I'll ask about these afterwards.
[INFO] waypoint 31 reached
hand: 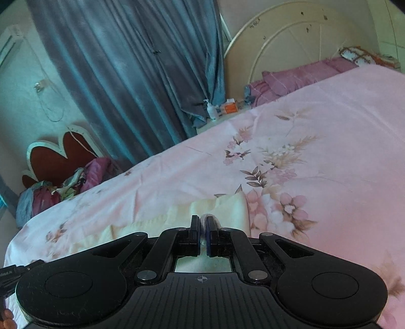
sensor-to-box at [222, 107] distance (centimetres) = 134.0
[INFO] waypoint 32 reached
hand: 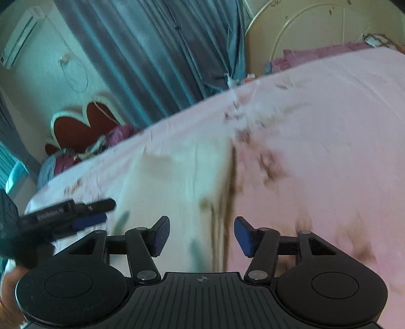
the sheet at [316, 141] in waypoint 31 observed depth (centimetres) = 29.2
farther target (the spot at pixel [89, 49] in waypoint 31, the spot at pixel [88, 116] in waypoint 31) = spot at pixel [88, 116] in waypoint 31
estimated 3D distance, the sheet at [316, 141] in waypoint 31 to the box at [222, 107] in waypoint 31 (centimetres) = 113.8
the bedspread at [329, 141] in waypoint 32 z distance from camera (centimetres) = 23.1
